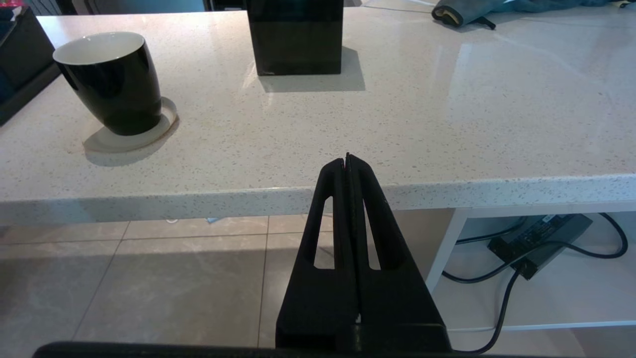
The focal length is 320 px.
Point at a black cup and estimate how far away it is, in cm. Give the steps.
Location: (111, 79)
Endpoints: (94, 34), (130, 135)
Span in pixels = √((130 - 94)² + (135 - 34)²) = 107 px
Actual span ≈ 11.8 cm
Distance = focal length · actual span / span in pixels = 320 · 11.8 / 107 = 35.3 cm
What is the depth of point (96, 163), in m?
0.341
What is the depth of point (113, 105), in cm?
34.2
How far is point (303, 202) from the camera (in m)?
0.311
